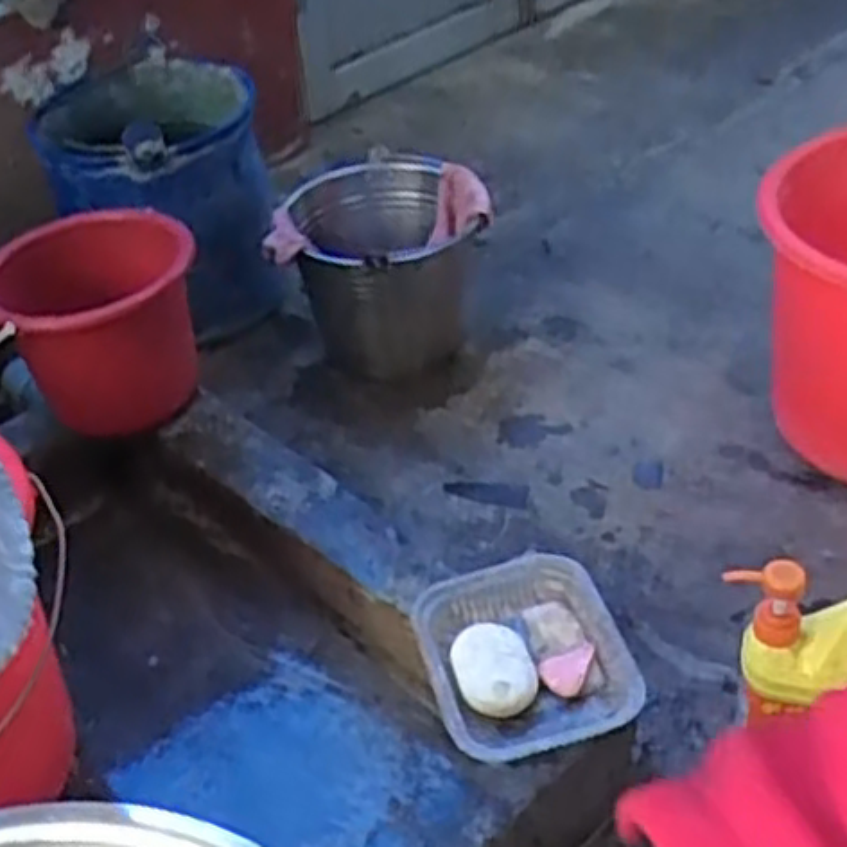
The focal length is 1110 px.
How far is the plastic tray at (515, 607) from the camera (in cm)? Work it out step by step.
Endpoints: (431, 688), (617, 627)
Real span ≈ 15.4 cm
Apparent span = √((617 − 431)² + (688 − 627)²) = 196 px
Distance = focal length × real span / apparent span = 1110 × 15.4 / 196 = 87.2 cm
